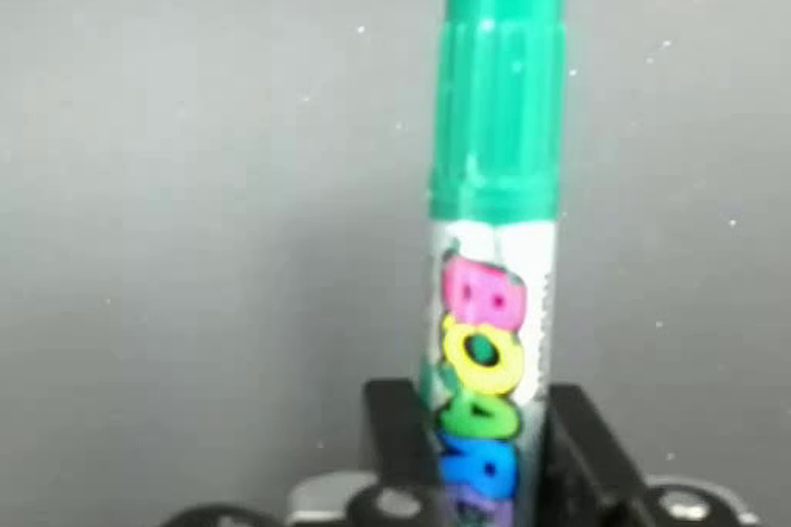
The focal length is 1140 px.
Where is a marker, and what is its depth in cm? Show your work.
Position in the image: (501, 58)
Endpoints: (430, 292), (551, 298)
Span in pixels = √((551 - 430)² + (298 - 292)²) = 121 px
Physical span ≈ 1.6 cm
Distance from the camera = focal length × physical span / span in pixels = 1140 × 1.6 / 121 = 15.1 cm
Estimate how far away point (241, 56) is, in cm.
24.3
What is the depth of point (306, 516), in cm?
13.7
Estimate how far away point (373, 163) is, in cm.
24.7
